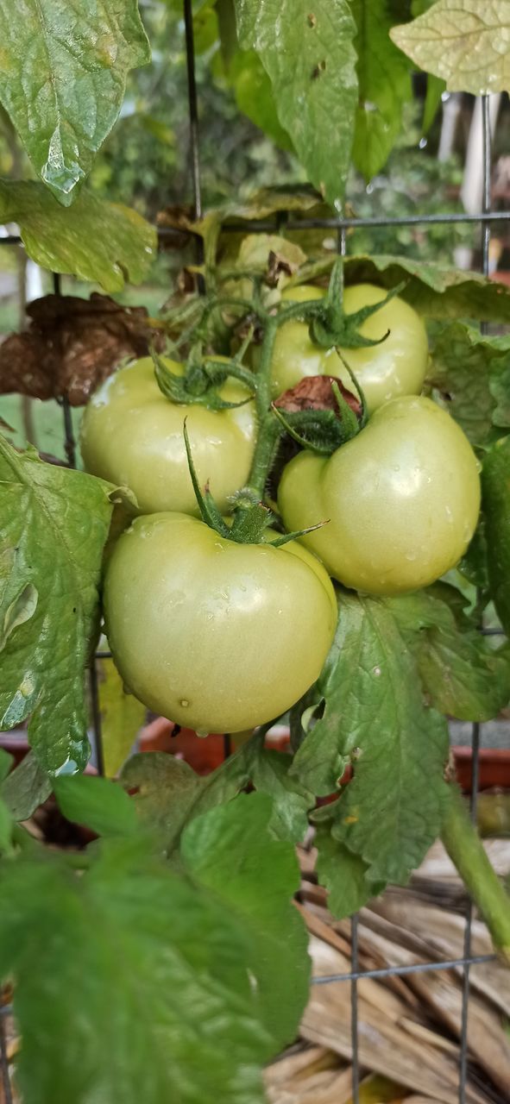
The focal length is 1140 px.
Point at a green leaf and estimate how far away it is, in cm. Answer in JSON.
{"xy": [376, 742], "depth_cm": 38.9}
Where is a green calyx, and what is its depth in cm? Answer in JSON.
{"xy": [242, 515], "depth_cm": 33.7}
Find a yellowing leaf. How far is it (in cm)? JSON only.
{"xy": [117, 718], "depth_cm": 47.6}
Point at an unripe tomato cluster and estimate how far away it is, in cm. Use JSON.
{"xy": [263, 592], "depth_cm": 32.1}
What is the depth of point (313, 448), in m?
0.36
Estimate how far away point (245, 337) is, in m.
0.40
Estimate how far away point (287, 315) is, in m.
0.38
